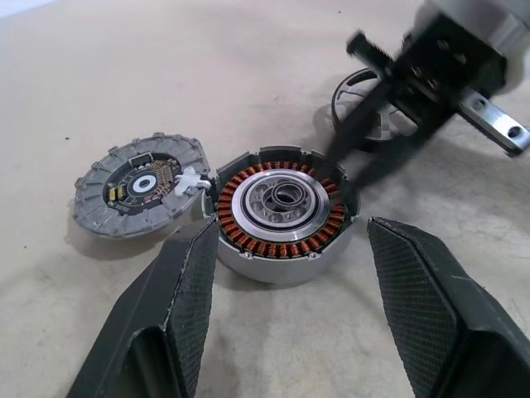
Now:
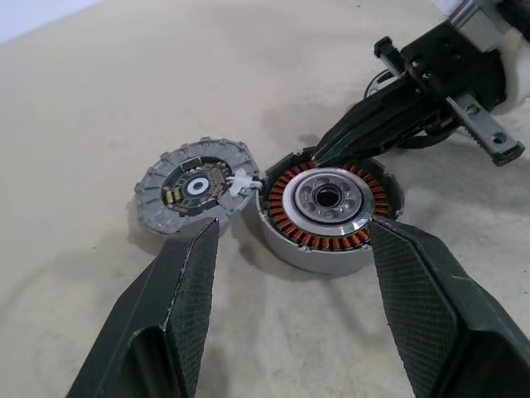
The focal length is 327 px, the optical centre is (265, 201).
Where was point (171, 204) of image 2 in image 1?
[112, 202]
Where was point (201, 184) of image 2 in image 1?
[148, 182]
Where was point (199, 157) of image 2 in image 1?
[151, 154]
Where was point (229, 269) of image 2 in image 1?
hidden
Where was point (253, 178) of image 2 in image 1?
[202, 177]
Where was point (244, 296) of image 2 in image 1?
hidden
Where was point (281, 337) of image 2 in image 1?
[216, 353]
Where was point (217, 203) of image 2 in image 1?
[160, 202]
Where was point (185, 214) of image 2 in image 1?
[124, 213]
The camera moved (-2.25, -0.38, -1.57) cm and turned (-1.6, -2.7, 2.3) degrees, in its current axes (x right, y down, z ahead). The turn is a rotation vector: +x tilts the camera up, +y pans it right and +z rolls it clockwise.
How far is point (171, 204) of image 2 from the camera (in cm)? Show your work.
In image 1: (112, 202)
Lens distortion: small
Corrected for the turn = (112, 202) rotated by (1.6, 2.7, -2.3) degrees = (130, 199)
Parallax in x = 130 - 171 = -41 px
Pixels from centre = 130 - 265 = -135 px
Depth = (focal length * move right - pixels from centre * move ahead) / parallax = (327 * (-2.25) - (-135) * (-1.57)) / (-41) = (-735.75 - 211.95) / (-41) = -947.7 / (-41) = 23.1 cm
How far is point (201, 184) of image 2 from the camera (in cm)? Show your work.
In image 1: (148, 182)
Lens distortion: small
Corrected for the turn = (148, 182) rotated by (1.6, 2.7, -2.3) degrees = (164, 178)
Parallax in x = 164 - 201 = -37 px
Pixels from centre = 164 - 265 = -101 px
Depth = (focal length * move right - pixels from centre * move ahead) / parallax = (327 * (-2.25) - (-101) * (-1.57)) / (-37) = (-735.75 - 158.57) / (-37) = -894.32 / (-37) = 24.2 cm
